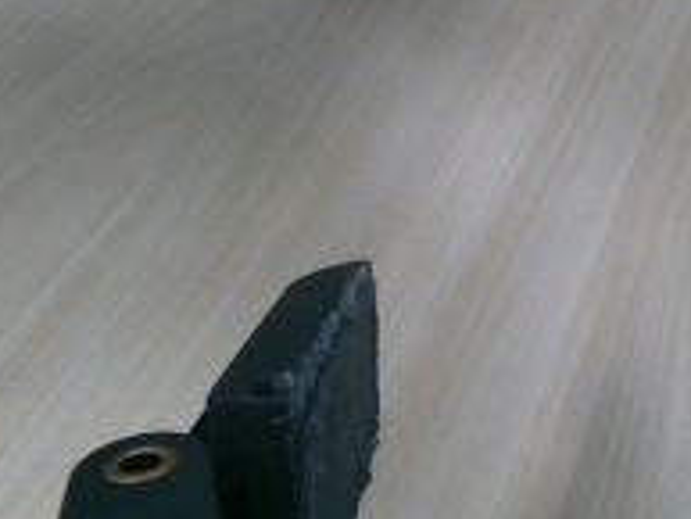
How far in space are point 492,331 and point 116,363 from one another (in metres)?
0.086

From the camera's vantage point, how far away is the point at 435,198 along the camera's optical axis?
20.7 cm

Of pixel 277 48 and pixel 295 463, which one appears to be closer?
pixel 295 463

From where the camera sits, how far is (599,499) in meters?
0.152

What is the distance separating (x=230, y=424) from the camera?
0.072 metres

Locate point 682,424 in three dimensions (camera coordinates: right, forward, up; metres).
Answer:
(0.073, 0.158, -0.036)

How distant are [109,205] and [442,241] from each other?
0.292 ft

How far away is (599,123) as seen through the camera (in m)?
0.215

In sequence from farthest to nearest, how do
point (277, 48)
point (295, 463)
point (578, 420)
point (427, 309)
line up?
point (277, 48)
point (427, 309)
point (578, 420)
point (295, 463)

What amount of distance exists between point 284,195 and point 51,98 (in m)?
0.083

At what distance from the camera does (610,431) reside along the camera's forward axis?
16.0 cm

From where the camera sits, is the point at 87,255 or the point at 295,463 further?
the point at 87,255

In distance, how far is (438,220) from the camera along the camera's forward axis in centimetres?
20.2

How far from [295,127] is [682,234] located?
11.2 centimetres

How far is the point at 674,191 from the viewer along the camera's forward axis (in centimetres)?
19.6

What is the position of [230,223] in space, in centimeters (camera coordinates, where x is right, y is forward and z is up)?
(-2.8, 21.1, 0.9)

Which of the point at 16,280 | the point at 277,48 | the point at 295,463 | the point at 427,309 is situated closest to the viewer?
the point at 295,463

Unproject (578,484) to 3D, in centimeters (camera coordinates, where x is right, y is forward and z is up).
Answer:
(4.8, 15.4, -4.7)

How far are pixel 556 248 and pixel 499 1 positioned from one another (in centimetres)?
10.4

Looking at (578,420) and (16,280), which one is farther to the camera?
(16,280)

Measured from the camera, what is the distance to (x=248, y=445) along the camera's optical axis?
72 millimetres

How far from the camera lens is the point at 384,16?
0.839 feet

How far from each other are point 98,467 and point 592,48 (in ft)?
0.682
